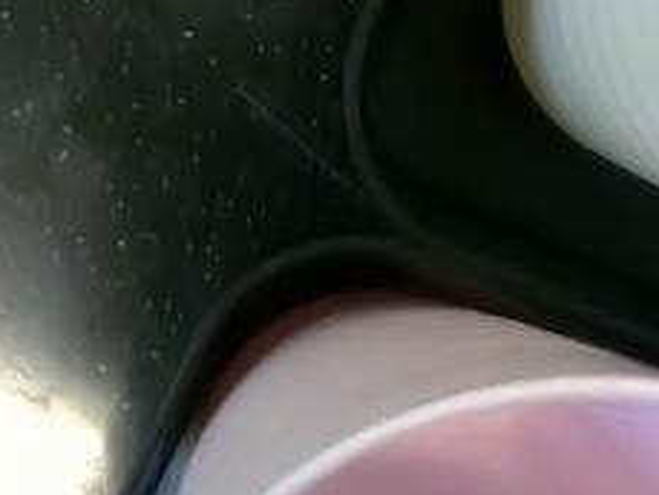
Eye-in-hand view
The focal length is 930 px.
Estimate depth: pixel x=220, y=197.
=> 0.154 meters
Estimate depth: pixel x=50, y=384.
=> 0.153 meters
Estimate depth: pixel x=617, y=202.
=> 0.164 meters
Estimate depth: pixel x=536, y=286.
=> 0.163 meters
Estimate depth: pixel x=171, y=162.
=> 0.151 meters
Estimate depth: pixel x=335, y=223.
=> 0.158 meters
